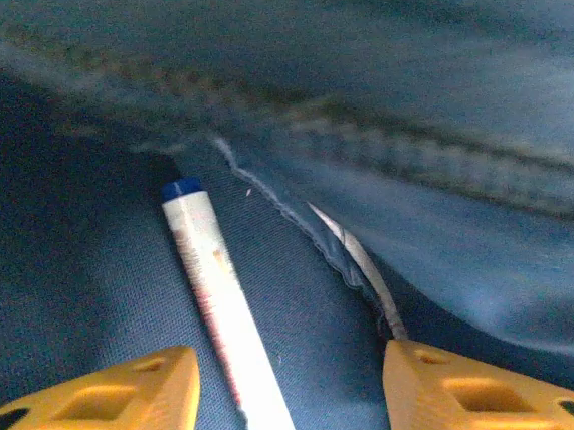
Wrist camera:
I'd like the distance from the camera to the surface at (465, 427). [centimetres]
The depth is 5.7 centimetres.

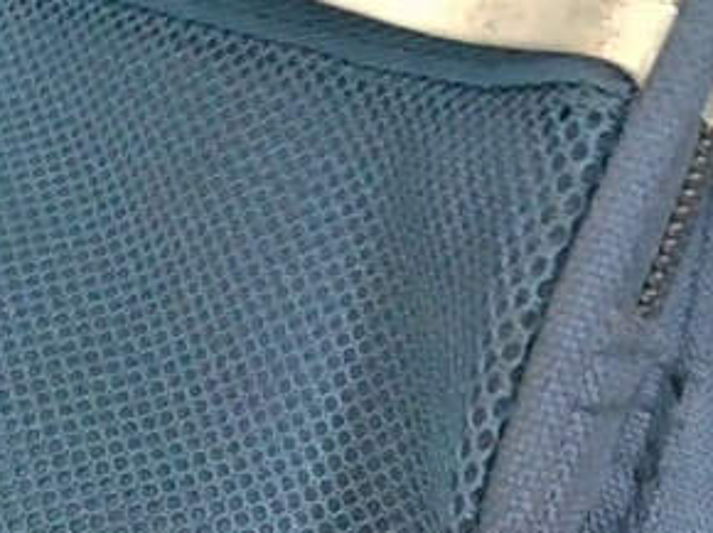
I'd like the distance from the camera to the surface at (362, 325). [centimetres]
The depth is 10.5 centimetres.

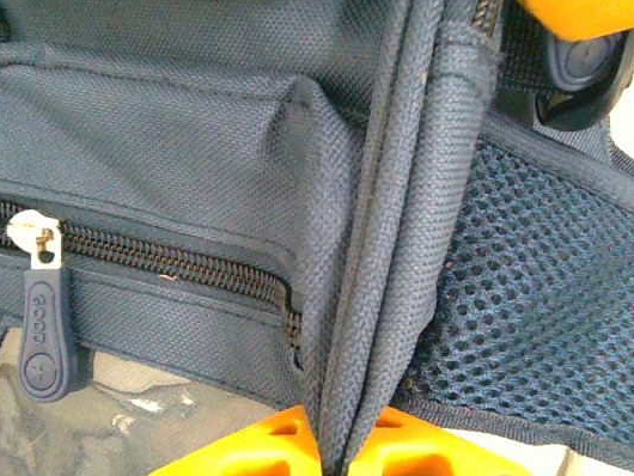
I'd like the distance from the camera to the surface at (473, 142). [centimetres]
The depth is 7.5 centimetres.

